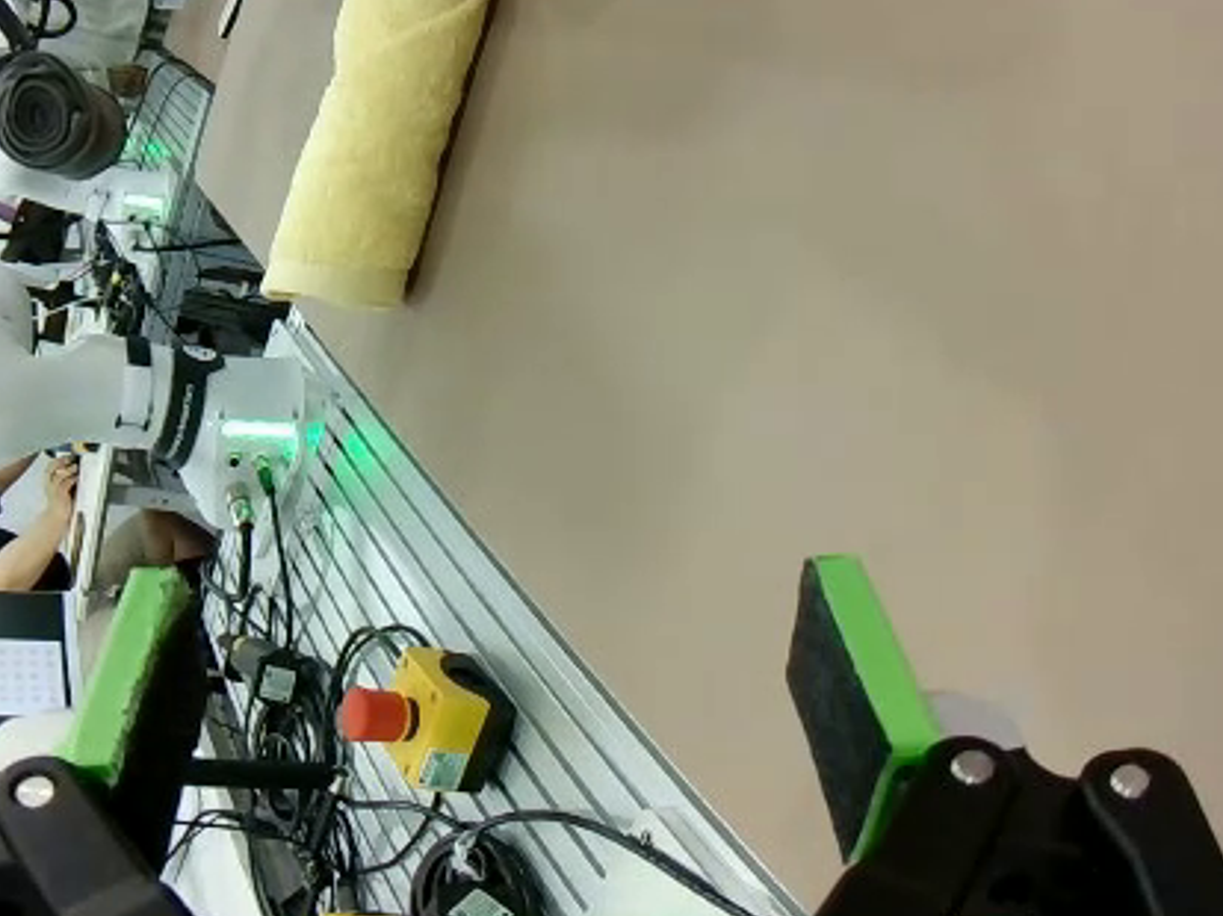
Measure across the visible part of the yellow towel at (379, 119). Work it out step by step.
Physical size ≈ 7.3 cm
Endpoints: (321, 102), (449, 139)
Apparent size = √((449 − 321)² + (139 − 102)²) = 133 px
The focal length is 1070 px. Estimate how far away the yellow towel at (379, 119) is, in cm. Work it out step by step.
Depth = focal length × physical size ÷ apparent size = 1070 × 7.3 ÷ 133 = 58.7 cm
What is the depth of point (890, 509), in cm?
29.3
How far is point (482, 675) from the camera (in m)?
0.723
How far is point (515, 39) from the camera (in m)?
0.554
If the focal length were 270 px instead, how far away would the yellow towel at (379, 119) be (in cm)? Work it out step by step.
Depth = focal length × physical size ÷ apparent size = 270 × 7.3 ÷ 133 = 14.8 cm
